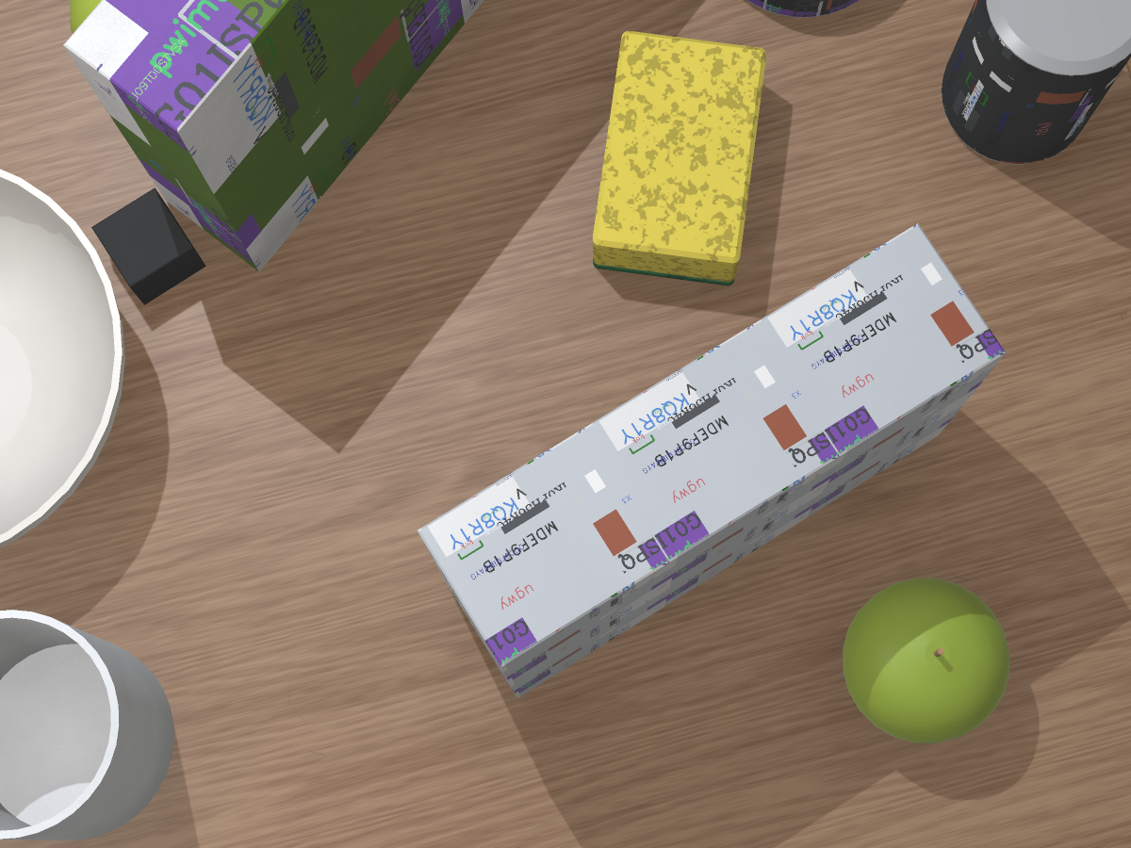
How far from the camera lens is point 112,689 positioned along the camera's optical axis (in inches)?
32.55

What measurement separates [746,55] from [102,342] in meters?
0.301

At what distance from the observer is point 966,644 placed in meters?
0.874

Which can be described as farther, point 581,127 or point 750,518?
point 581,127

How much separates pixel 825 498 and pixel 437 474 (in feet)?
0.550

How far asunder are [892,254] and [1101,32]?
0.459ft

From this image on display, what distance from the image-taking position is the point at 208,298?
968 millimetres

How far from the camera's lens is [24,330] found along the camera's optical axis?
3.153 feet

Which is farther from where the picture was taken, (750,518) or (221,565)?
(221,565)

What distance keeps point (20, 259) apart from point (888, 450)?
382mm

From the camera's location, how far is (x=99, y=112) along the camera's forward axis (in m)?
0.985

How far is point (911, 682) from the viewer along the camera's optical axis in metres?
0.872

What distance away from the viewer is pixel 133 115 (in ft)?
2.688

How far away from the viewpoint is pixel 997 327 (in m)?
0.960

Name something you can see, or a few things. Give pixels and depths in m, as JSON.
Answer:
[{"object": "sponge", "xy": [679, 158], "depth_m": 0.935}]

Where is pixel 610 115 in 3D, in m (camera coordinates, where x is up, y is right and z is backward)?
(0.132, 0.019, -0.941)

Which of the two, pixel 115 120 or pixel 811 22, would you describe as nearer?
pixel 115 120

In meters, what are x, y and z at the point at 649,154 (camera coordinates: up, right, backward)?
(0.114, 0.036, -0.935)
